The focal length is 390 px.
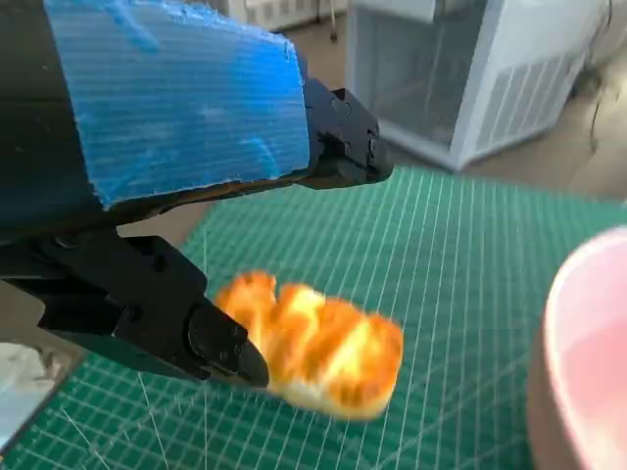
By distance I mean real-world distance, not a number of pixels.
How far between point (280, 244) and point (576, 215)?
0.262 meters

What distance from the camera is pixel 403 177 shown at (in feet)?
1.249

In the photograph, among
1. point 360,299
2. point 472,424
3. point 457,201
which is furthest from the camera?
point 457,201

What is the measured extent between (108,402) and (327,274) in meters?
0.161

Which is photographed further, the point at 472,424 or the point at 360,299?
the point at 360,299

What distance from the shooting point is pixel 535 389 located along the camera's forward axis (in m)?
0.151

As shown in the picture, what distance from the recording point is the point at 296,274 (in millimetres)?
289

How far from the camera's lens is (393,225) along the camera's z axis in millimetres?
329

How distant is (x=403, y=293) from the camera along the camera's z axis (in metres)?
0.275

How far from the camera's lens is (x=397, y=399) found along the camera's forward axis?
0.219 meters

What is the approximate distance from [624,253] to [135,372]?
27.0 centimetres

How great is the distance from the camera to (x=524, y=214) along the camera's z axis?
0.338 m

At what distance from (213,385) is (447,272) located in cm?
18.3

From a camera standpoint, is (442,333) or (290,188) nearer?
(442,333)

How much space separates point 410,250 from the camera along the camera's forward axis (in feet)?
1.007

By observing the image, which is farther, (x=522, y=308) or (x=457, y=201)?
(x=457, y=201)

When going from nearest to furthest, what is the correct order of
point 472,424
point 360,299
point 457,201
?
point 472,424
point 360,299
point 457,201

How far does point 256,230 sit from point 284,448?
0.572ft

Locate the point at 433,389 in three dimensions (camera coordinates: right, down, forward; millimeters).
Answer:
(71, 89, 223)

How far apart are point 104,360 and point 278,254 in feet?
0.455

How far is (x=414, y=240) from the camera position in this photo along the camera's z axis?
31.6cm

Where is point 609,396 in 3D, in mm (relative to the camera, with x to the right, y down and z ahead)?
(162, 87, 208)

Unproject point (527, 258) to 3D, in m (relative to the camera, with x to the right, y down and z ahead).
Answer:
(0.169, 0.017, 0.299)
